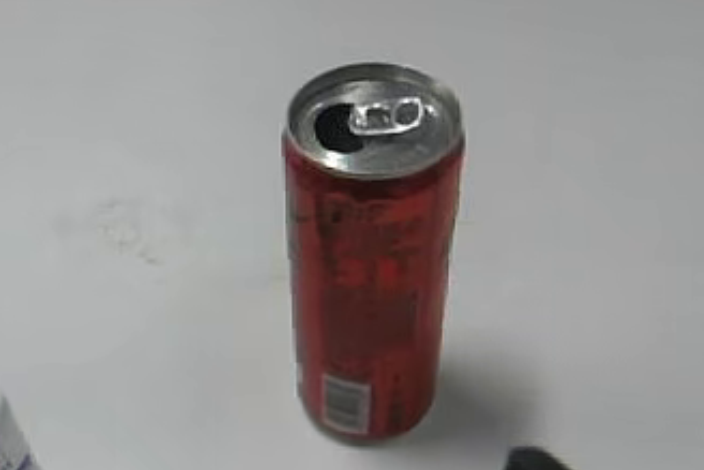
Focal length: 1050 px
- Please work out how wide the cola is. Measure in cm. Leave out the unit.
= 5.2
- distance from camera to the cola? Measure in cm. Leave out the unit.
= 32.8
